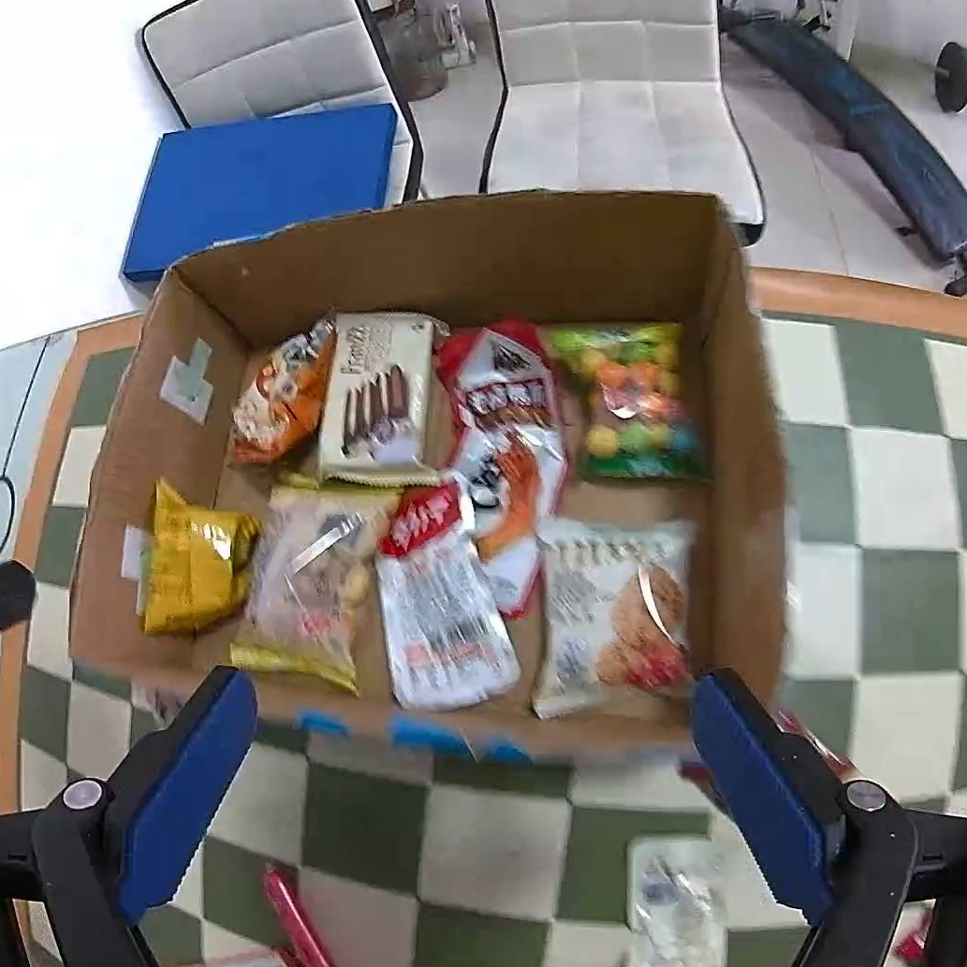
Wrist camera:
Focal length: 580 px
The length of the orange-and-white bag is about 10.1 cm.
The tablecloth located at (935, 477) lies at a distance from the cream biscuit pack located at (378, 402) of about 34.1 cm.
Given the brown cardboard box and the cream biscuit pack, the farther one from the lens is the cream biscuit pack.
